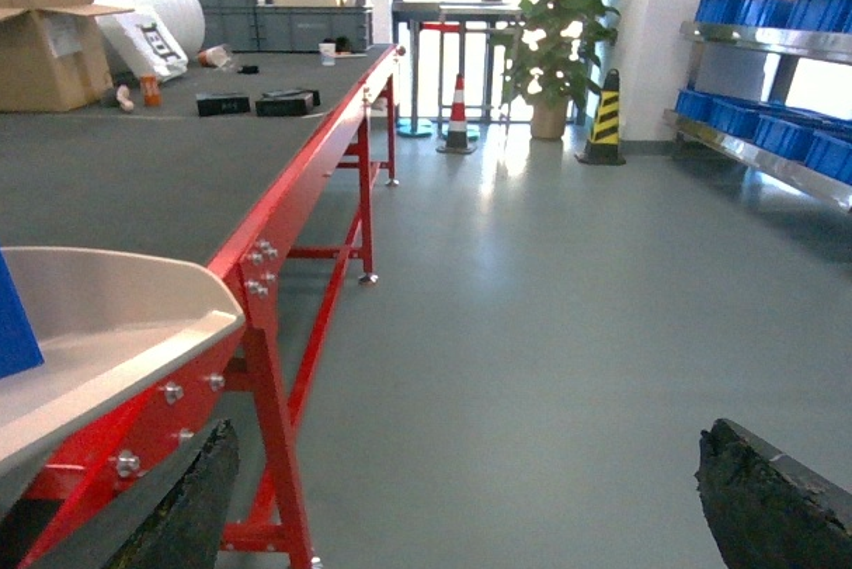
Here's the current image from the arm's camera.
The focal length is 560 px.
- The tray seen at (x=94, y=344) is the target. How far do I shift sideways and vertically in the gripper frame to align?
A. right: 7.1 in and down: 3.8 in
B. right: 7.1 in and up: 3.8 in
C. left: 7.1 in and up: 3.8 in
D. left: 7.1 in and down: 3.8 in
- D
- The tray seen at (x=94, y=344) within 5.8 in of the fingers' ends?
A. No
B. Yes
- A
